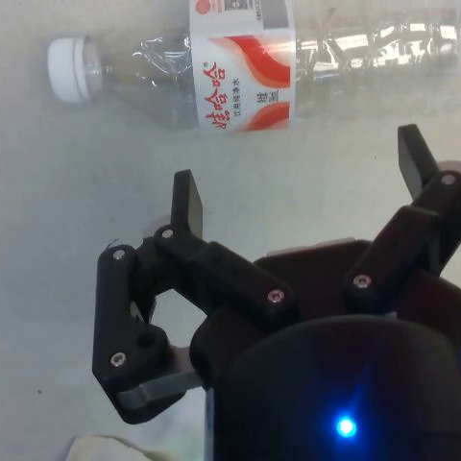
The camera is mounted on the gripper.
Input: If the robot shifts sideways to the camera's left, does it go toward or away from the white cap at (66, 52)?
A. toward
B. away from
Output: A
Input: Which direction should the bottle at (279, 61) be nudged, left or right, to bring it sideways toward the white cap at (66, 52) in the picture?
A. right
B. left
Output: B
